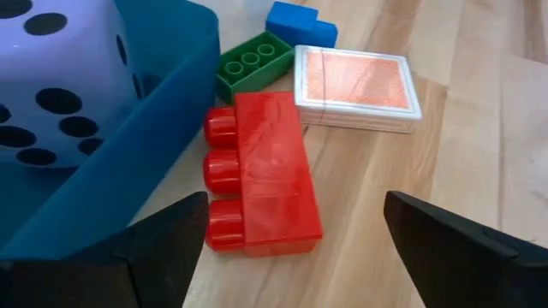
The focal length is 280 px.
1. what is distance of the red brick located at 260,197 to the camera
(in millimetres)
Maybe 141 millimetres.
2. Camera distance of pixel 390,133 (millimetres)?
The depth is 208 millimetres.
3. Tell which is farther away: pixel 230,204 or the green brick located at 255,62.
The green brick located at 255,62 is further away.
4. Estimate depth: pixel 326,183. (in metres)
Depth: 0.183 metres.
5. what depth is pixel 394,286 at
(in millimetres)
Estimated at 152 millimetres.
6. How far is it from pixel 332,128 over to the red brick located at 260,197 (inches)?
They're about 3.6 inches apart.
